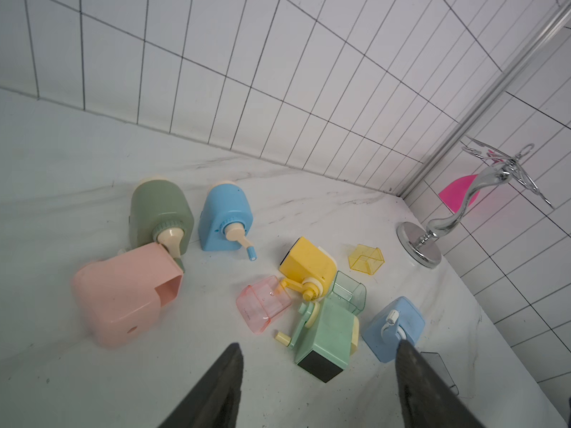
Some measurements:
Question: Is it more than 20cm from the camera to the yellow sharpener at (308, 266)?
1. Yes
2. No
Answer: 1. Yes

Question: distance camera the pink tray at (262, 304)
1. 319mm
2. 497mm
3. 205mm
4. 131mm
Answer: 1. 319mm

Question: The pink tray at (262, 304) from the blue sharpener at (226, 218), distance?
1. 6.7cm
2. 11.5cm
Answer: 2. 11.5cm

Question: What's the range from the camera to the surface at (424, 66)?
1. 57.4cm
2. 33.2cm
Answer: 1. 57.4cm

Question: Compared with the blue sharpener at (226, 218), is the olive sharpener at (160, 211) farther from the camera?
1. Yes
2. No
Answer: 2. No

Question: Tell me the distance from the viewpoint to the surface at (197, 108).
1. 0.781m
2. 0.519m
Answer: 2. 0.519m

